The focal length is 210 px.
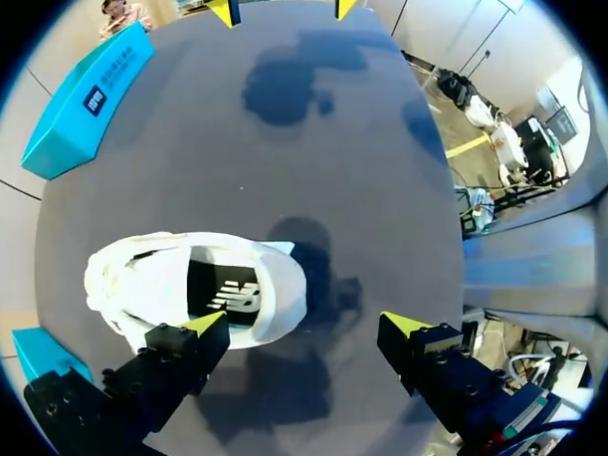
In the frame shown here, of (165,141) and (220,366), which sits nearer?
(220,366)

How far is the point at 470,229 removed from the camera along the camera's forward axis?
2.330ft

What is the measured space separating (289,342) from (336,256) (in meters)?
0.111

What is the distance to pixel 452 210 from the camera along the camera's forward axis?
0.253m

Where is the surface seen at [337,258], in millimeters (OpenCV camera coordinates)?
(38, 34, 230)

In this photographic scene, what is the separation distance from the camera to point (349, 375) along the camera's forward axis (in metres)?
0.202

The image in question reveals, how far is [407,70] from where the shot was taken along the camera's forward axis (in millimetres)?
317

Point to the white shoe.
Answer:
(176, 287)

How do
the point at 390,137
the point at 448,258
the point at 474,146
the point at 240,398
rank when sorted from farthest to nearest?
the point at 474,146 → the point at 390,137 → the point at 448,258 → the point at 240,398

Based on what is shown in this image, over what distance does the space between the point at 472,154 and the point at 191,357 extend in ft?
6.365

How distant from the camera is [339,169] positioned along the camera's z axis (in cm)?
25.2

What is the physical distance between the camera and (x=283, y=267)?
0.133 m

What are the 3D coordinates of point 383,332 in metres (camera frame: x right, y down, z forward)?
(0.040, 0.052, 0.092)

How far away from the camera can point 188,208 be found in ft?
0.756

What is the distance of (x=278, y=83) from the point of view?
0.279m

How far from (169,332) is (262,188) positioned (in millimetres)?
197

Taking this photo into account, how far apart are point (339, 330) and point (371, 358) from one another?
0.195 ft

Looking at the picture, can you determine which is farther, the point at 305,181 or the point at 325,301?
the point at 305,181
